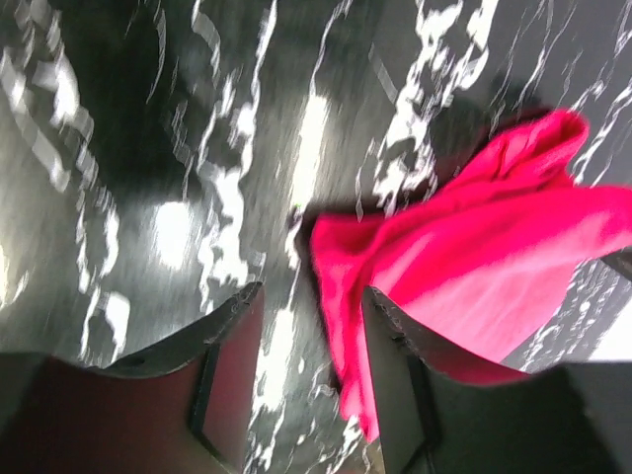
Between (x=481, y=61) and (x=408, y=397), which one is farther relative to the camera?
(x=481, y=61)

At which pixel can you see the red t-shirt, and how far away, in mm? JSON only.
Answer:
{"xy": [474, 247], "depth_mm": 221}

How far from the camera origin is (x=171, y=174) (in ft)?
0.518

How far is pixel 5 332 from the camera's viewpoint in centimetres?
15.6

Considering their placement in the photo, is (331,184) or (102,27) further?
(331,184)

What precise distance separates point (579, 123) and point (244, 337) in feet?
0.900

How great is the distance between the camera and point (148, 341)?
194mm

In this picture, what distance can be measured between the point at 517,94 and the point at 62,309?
27.4cm

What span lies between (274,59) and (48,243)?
114mm

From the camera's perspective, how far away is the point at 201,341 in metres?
0.086

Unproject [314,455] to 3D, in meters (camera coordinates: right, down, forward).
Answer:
(-0.003, 0.199, 0.353)

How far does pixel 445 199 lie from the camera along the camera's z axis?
0.238 metres

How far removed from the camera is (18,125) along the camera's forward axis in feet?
0.409

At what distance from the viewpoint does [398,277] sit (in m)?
0.211

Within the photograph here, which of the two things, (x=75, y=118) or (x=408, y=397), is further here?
(x=75, y=118)

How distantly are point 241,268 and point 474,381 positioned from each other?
6.62 inches

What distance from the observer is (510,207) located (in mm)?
237

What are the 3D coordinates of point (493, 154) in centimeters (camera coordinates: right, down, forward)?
(11.3, -5.5, 24.6)
